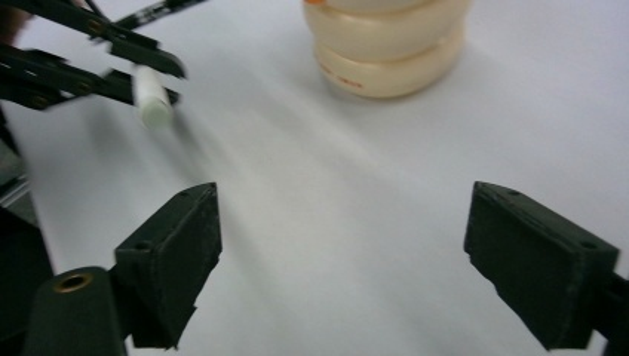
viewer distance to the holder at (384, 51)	18 centimeters
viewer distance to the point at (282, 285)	18 centimeters
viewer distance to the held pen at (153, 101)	15 centimeters
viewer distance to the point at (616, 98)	19 centimeters
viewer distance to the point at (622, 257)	15 centimeters
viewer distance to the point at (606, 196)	17 centimeters
